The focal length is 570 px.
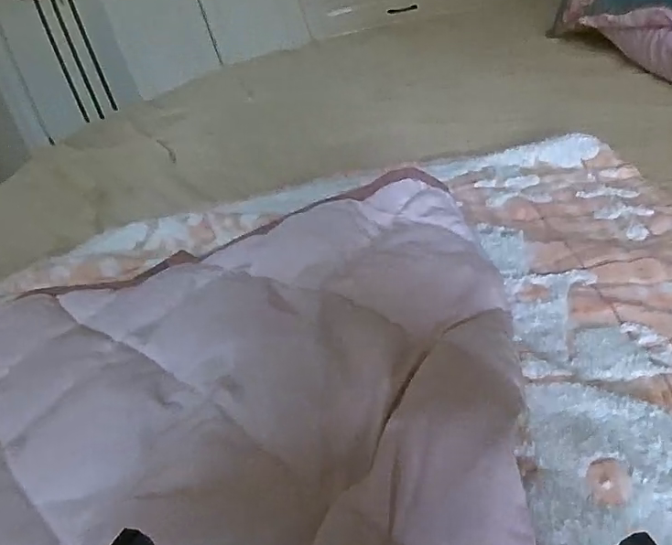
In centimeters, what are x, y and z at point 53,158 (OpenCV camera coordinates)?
(-70.2, -31.1, 126.4)

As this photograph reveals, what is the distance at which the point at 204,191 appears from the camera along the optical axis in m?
0.672

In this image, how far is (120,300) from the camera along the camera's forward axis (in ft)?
0.922

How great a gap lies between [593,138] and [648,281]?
0.220 meters

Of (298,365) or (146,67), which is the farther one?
(146,67)

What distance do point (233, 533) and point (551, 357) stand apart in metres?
0.209

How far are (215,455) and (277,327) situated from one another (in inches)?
2.50

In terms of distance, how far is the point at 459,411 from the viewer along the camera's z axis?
0.549 ft

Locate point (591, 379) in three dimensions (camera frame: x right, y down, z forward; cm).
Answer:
(13.5, 5.3, 27.0)

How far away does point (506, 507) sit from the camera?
139 mm

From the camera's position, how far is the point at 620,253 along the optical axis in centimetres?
35.1

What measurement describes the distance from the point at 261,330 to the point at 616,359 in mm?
191

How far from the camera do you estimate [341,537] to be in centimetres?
14.6

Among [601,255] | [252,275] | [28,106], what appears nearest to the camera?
[252,275]

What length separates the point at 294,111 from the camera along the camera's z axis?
0.873 m

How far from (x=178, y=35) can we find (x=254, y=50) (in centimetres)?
34.6

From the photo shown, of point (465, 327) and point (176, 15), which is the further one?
point (176, 15)

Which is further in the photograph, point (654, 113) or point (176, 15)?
point (176, 15)

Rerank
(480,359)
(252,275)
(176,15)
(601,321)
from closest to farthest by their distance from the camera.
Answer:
(480,359), (252,275), (601,321), (176,15)

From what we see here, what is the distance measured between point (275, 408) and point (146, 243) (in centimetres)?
40.3

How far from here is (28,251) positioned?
0.736m

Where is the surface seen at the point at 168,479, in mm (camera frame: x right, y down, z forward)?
(-58, 67, 174)

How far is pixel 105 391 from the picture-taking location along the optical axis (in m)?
0.217
